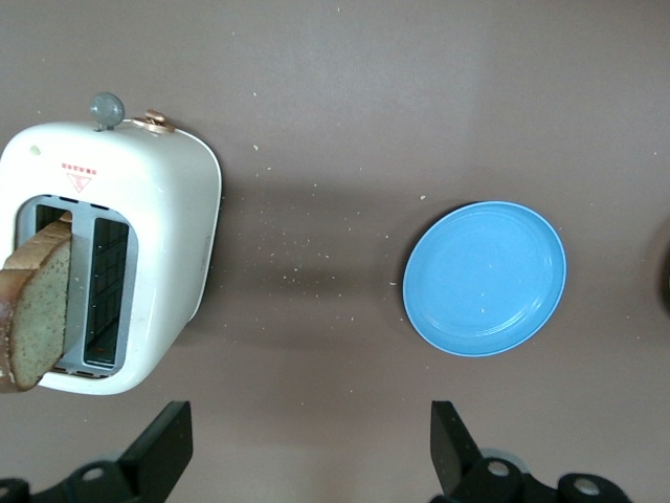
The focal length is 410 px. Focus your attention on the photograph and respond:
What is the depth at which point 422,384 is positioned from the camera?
0.550 m

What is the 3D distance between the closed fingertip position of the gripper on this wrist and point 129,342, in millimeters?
228

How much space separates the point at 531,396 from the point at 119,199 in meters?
0.563

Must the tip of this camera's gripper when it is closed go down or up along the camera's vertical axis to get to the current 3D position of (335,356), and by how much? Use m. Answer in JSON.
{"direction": "down", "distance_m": 0.069}

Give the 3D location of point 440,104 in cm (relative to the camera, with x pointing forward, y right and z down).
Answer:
(44.2, 11.1, -16.6)

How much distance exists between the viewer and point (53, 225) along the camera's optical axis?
12.00 inches

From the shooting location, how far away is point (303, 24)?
412 mm

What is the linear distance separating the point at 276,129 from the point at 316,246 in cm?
14.0

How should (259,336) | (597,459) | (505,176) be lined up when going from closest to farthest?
(505,176) < (259,336) < (597,459)

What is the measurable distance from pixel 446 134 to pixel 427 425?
39.5 centimetres

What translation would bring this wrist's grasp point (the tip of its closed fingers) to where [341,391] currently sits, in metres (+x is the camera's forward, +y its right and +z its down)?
(0.383, 0.015, 0.120)

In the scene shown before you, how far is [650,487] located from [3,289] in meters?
0.859

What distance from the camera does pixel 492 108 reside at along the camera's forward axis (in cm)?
44.6

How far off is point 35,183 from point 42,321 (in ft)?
0.322

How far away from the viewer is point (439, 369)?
1.788 feet

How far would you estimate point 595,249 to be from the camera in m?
0.504

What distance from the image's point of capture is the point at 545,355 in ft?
1.797

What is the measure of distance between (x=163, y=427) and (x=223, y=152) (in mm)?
366

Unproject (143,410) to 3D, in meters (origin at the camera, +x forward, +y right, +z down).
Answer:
(0.541, -0.261, 0.207)

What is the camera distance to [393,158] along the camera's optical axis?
0.457 m

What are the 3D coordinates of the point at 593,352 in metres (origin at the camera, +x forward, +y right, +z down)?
(0.550, 0.348, 0.132)

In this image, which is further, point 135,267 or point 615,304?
point 615,304

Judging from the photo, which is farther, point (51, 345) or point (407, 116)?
point (407, 116)

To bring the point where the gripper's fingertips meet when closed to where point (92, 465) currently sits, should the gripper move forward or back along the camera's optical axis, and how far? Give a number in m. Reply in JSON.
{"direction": "back", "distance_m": 0.059}

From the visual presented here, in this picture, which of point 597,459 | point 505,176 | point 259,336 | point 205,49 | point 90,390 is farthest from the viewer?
point 597,459

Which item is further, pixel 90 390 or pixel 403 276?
pixel 403 276

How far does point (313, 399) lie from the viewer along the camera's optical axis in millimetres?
549
